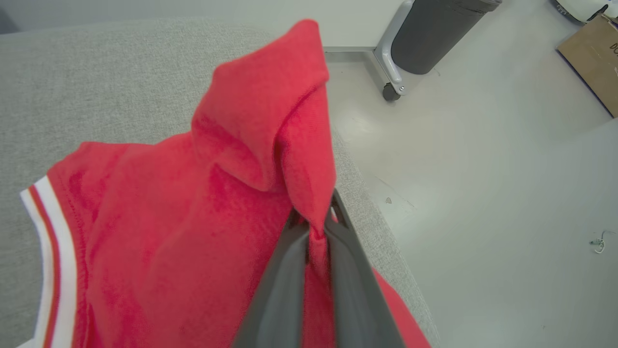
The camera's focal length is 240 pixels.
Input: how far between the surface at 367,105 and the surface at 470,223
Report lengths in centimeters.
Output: 40.3 cm
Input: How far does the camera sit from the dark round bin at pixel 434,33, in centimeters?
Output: 77.3 cm
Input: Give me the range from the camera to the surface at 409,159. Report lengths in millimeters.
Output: 613 mm
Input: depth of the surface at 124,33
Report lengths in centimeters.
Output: 24.0 cm
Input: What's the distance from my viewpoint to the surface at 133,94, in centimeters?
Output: 20.8 cm
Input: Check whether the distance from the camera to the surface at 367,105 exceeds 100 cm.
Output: nope
